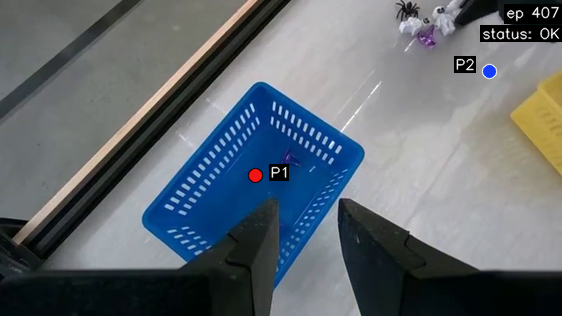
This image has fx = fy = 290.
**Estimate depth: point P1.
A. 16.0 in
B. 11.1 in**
B

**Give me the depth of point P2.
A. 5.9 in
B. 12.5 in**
B

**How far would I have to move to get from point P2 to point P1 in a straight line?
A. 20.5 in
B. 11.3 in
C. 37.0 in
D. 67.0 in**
B

